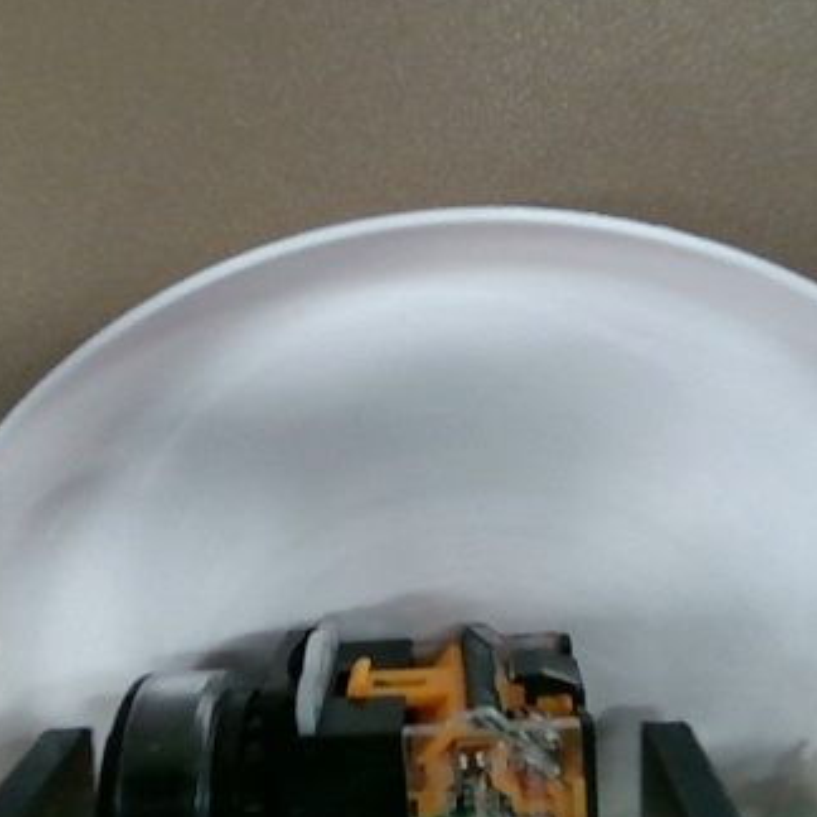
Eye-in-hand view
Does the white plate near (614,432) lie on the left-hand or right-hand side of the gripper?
Right

